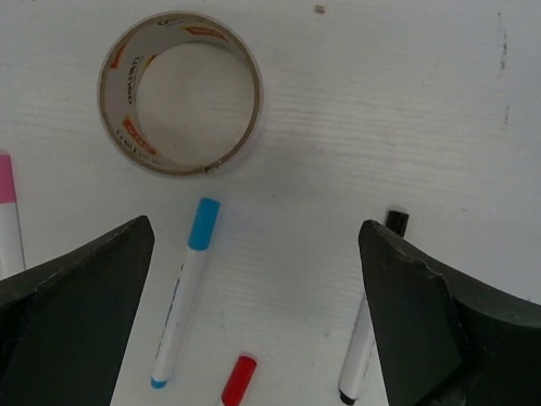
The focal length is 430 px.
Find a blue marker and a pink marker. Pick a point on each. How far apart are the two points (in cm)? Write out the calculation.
Blue marker: at (209, 208), depth ≈ 25.4 cm
Pink marker: at (3, 198), depth ≈ 25.8 cm
Gap in the image plane ≈ 12.7 cm
Depth gap = 25.8 - 25.4 = 0.4 cm
Distance = √(gap in the image plane² + depth gap²) = √(12.7² + 0.4²) = 12.7 cm
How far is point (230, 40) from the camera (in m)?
0.21
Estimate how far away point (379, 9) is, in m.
0.25
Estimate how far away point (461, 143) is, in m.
0.25
